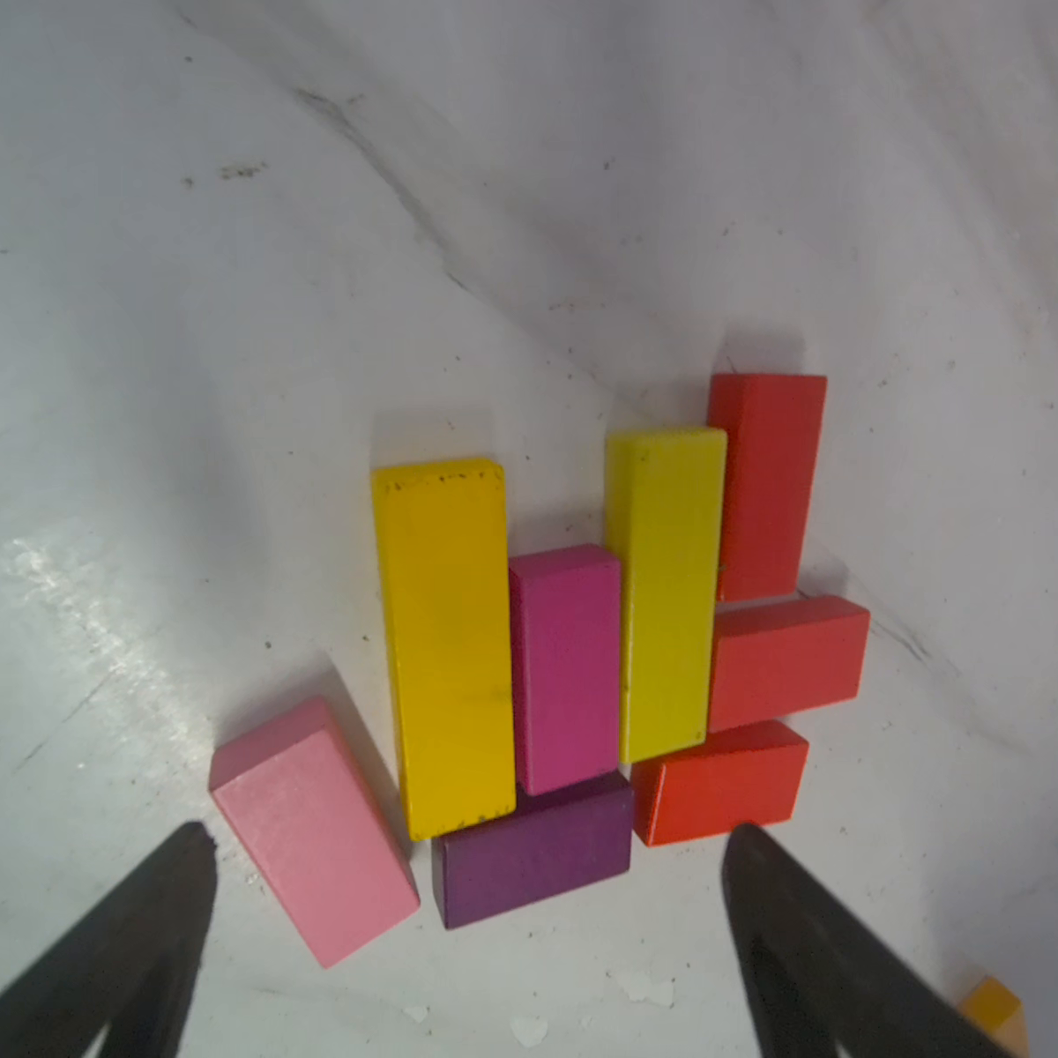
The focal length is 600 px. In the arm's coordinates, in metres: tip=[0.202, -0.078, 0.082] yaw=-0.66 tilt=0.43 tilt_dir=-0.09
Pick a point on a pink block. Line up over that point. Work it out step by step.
Pink block: pixel (314, 830)
Where the gripper would land: (399, 695)
Gap right in the picture ≈ -0.022 m
Gap up in the picture ≈ -0.029 m
Picture right, in the arm's axes = (cos(yaw), sin(yaw)) = (cos(-0.66), sin(-0.66)) = (0.790, -0.613)
Picture up, in the arm's axes = (-sin(yaw), cos(yaw)) = (0.613, 0.790)
Move = gap right × picture right + gap up × picture up = -0.022 × (0.790, -0.613) + (-0.029) × (0.613, 0.790) = (-0.035, -0.009) m
Goal = tip + move = (0.202, -0.078) + (-0.035, -0.009) = (0.167, -0.087) m
Distance to move = √((-0.035)² + (-0.009)²) = 0.036 m
Lined up to begin with (within 0.02 m)? 0.036 ≥ 0.02, so no
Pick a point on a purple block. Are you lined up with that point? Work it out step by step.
Purple block: pixel (533, 853)
Where the gripper would land: (399, 695)
Gap right in the picture ≈ 0.037 m
Gap up in the picture ≈ -0.054 m
Picture right, in the arm's axes = (cos(yaw), sin(yaw)) = (cos(-0.66), sin(-0.66)) = (0.790, -0.613)
Picture up, in the arm's axes = (-sin(yaw), cos(yaw)) = (0.613, 0.790)
Move = gap right × picture right + gap up × picture up = 0.037 × (0.790, -0.613) + (-0.054) × (0.613, 0.790) = (-0.004, -0.065) m
Goal = tip + move = (0.202, -0.078) + (-0.004, -0.065) = (0.198, -0.143) m
Distance to move = √((-0.004)² + (-0.065)²) = 0.065 m
Lined up (within 0.02 m)? 0.065 ≥ 0.02, so no
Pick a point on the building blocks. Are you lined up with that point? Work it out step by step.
Building blocks: pixel (564, 667)
Where the gripper would land: (399, 695)
Gap right in the picture ≈ 0.044 m
Gap up in the picture ≈ 0.000 m
Picture right, in the arm's axes = (cos(yaw), sin(yaw)) = (cos(-0.66), sin(-0.66)) = (0.790, -0.613)
Picture up, in the arm's axes = (-sin(yaw), cos(yaw)) = (0.613, 0.790)
Move = gap right × picture right + gap up × picture up = 0.044 × (0.790, -0.613) + 0.000 × (0.613, 0.790) = (0.035, -0.027) m
Goal = tip + move = (0.202, -0.078) + (0.035, -0.027) = (0.237, -0.105) m
Distance to move = √(0.035² + (-0.027)²) = 0.044 m
Lined up (within 0.02 m)? 0.044 ≥ 0.02, so no
